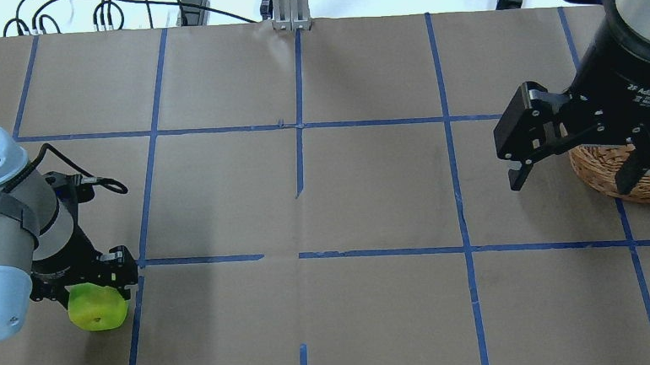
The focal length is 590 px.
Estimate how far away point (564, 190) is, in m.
0.91
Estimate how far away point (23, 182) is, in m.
0.55
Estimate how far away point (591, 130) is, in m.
0.43
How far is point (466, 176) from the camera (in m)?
0.92
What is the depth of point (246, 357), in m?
0.82
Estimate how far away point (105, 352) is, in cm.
83.5
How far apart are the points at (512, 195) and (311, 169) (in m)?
0.32
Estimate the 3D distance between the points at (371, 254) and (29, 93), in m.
0.67
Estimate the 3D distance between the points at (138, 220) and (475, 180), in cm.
53.1
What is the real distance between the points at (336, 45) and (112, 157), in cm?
43.6
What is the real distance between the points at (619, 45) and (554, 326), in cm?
52.8
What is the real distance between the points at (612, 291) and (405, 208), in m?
0.31
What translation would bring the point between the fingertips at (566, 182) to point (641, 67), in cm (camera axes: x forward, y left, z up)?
-15.3, 2.7, 5.0
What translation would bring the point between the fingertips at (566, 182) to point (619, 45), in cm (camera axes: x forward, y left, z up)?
-14.6, 3.6, 6.6
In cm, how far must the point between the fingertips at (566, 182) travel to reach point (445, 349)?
35.2
